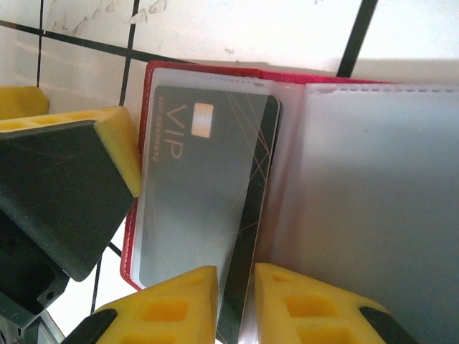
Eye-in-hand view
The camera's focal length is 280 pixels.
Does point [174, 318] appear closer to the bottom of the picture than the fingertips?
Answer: Yes
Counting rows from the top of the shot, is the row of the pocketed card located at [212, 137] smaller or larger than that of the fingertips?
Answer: Smaller
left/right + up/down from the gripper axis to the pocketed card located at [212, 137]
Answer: Left by 0.8 cm, then up by 4.0 cm
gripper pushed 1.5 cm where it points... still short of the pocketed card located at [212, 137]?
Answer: Yes
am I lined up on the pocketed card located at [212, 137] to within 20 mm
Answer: No
